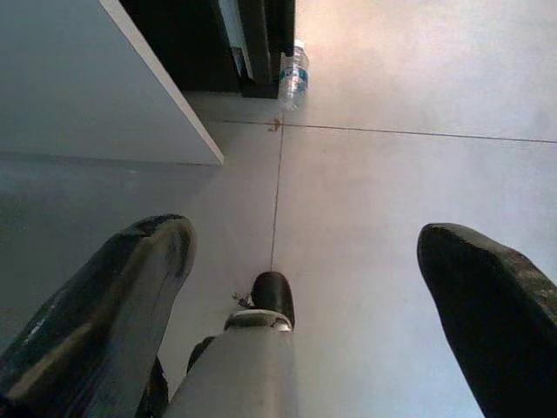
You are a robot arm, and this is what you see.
**I need to know if pixel (540,277) is closer than 16 cm to the camera.**
Yes

**Can you tell how far pixel (526,70) is from the camera? [cm]**
About 67.9 cm

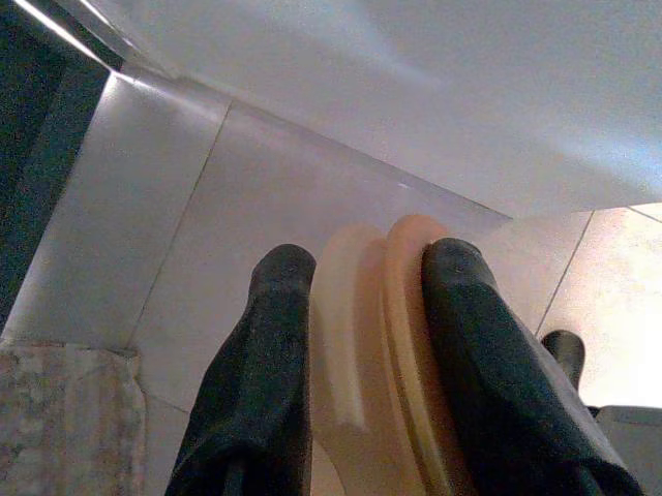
**I need to know if the tiled floor at (156,226) is closer than 200 cm to the camera.**
Yes

**Can you tell how far pixel (438,241) is from the camera? [cm]**
About 8.9 cm

